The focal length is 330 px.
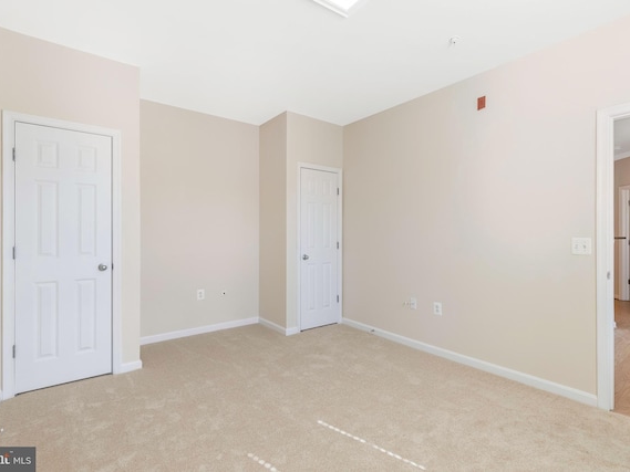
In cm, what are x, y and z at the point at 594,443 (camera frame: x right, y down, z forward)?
(164, 122, 192)

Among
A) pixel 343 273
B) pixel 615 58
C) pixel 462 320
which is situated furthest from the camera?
pixel 343 273

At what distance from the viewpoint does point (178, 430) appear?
2.03m

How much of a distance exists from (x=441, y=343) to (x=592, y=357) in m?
1.21

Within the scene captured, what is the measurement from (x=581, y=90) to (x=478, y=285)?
5.62ft

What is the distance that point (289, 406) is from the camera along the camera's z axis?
2337 millimetres

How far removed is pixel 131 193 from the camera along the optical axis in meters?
2.90

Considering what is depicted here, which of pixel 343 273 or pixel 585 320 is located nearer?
pixel 585 320

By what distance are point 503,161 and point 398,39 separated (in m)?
1.37

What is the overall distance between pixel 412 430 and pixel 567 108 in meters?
2.59

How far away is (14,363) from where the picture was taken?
7.98ft

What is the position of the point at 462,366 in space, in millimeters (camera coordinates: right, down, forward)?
(1376, 1221, 3049)

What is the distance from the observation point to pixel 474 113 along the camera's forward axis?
3027 mm

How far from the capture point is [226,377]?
2.79 m

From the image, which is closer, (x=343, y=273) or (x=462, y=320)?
(x=462, y=320)

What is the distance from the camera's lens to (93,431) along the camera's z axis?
2.01 metres

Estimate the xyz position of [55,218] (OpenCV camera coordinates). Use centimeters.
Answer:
(-207, -14, 259)

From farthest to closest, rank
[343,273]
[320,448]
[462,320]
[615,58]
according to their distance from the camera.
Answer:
[343,273], [462,320], [615,58], [320,448]

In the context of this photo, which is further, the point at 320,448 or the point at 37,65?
the point at 37,65

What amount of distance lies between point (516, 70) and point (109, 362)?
14.0 feet

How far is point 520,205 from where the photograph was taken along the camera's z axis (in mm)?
2742

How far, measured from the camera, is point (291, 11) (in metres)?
2.18

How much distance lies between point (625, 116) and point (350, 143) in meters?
2.75
